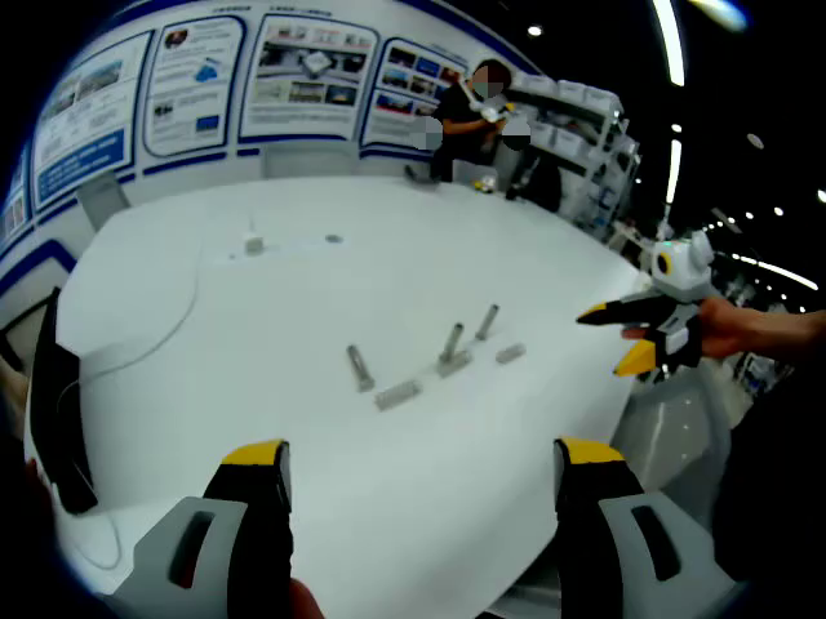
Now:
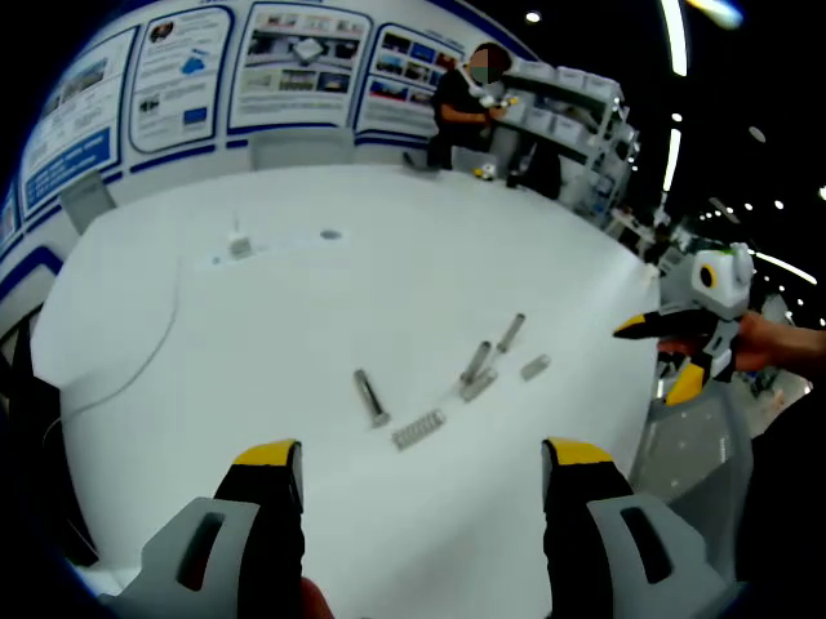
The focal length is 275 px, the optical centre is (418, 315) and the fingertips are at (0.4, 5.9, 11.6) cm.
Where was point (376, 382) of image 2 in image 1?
[364, 355]
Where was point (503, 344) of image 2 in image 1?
[481, 333]
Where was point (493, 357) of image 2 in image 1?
[470, 342]
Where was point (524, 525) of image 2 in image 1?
[496, 489]
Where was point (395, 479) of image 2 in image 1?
[375, 436]
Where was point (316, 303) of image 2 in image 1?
[318, 294]
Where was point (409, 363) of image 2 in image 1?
[395, 342]
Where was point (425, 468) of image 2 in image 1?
[401, 427]
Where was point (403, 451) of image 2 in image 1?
[384, 412]
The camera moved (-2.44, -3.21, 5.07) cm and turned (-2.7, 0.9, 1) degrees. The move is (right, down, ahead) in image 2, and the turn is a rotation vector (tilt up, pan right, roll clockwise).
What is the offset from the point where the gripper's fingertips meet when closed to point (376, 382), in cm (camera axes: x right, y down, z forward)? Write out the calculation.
Match in image 1: (364, 355)
Lens distortion: small
Without the rotation = (364, 355) rotated by (2.7, -0.9, -1) degrees = (360, 343)
Disparity in y = 343 − 382 = -39 px
Pixels from centre = 343 − 315 = 28 px
Depth = (focal length × move down − pixels from centre × move ahead) ÷ disparity = (275 × (-3.21) − 28 × 5.07) ÷ (-39) = (-882.75 − 141.96) ÷ (-39) = -1024.71 ÷ (-39) = 26.3 cm
Right of the camera ≈ -4.1 cm
Down from the camera ≈ 6.6 cm
Offset = (right, down, depth) − fingertips = (-4.1, 6.6, 26.3) − (0.4, 5.9, 11.6) = (-4.5, 0.7, 14.7) cm
Is that point where the fingertips would close? no
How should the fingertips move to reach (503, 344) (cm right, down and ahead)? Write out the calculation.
Match in image 1: (481, 333)
Lens distortion: too large to triangulate
Estimated depth ≈ 33.7 cm
Right of the camera ≈ 11.0 cm
Down from the camera ≈ 3.7 cm
Offset = (right, down, depth) − fingertips = (11.0, 3.7, 33.7) − (0.4, 5.9, 11.6) = (10.6, -2.2, 22.1) cm
Is that point where the fingertips would close? no
